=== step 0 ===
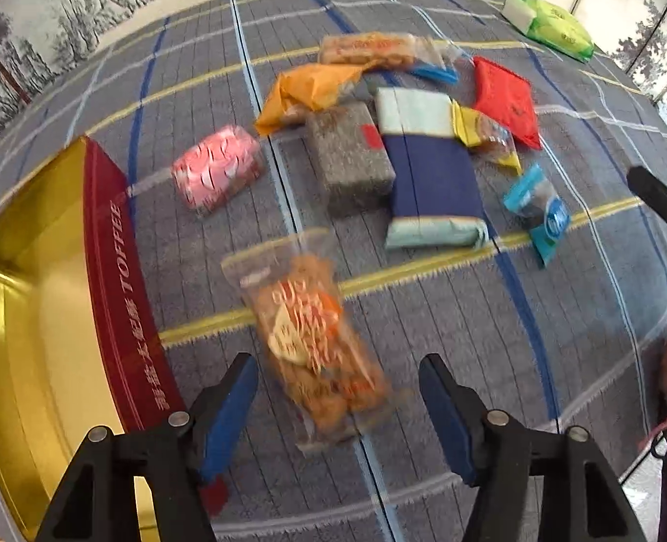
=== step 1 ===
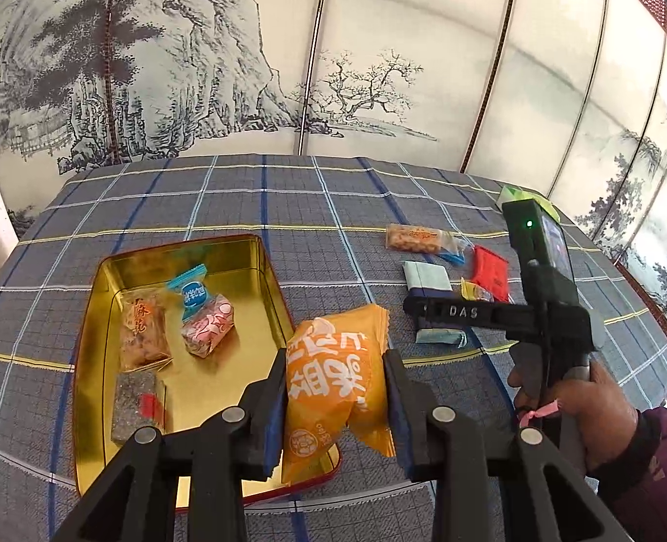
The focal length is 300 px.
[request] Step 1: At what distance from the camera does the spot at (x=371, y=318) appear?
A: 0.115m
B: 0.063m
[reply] A
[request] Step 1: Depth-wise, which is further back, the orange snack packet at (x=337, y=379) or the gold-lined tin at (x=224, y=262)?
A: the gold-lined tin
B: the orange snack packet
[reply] A
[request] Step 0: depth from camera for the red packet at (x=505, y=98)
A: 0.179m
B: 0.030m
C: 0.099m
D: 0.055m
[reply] A
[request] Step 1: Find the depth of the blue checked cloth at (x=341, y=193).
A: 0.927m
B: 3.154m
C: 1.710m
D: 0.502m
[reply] D
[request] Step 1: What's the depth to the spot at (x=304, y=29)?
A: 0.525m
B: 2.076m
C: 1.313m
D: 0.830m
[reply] A
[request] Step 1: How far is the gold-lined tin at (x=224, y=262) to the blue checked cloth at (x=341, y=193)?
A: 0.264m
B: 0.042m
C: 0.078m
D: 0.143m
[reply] A
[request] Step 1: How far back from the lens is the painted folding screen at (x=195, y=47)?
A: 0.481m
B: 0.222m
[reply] A
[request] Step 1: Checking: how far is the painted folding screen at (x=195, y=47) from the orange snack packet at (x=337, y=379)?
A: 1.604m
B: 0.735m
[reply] B
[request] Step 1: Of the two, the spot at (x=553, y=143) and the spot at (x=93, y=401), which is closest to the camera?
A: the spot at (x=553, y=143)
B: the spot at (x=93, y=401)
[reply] B
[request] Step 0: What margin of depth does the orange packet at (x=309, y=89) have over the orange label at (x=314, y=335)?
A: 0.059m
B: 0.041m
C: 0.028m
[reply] C
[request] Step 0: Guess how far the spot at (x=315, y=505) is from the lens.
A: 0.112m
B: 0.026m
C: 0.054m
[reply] A
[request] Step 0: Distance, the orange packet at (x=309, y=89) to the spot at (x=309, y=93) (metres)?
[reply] 0.003m
